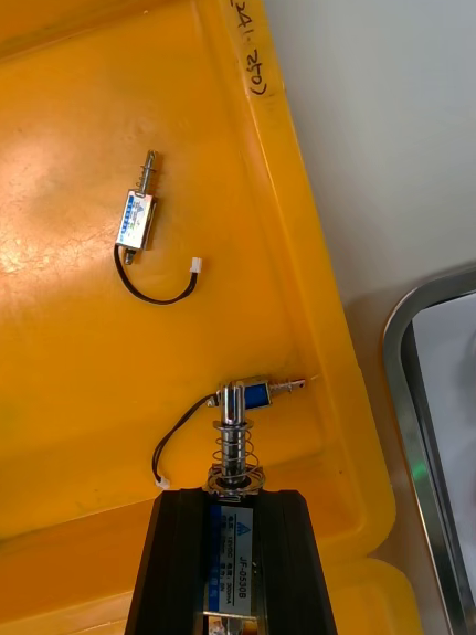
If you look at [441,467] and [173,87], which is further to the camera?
[441,467]

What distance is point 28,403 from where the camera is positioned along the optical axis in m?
0.264

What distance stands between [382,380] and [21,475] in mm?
229

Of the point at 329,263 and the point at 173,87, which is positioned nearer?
the point at 329,263

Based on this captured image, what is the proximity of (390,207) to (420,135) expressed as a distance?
4.1cm

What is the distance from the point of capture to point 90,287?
0.249 m

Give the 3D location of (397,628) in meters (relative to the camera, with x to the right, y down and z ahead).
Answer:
(0.080, 0.156, 0.223)

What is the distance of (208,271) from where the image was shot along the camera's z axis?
24.7cm

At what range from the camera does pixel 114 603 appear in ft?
0.716

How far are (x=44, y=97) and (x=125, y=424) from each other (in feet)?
0.630

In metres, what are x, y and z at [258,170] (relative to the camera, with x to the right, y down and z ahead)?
(0.010, -0.067, 0.195)

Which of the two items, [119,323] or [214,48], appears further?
[119,323]

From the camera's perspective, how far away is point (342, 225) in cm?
24.4

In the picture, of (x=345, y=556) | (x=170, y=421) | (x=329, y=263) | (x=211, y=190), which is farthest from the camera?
(x=170, y=421)

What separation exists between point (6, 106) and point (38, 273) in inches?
3.61

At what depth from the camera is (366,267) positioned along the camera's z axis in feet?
0.820

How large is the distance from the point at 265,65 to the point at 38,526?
11.71 inches

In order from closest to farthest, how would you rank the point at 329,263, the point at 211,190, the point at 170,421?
the point at 329,263 < the point at 211,190 < the point at 170,421

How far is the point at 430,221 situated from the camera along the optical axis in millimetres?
244

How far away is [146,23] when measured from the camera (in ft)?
0.716

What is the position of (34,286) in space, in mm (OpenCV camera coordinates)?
(-118, -18, 248)

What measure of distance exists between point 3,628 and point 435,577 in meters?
0.240

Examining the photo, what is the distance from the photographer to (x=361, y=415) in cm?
19.7
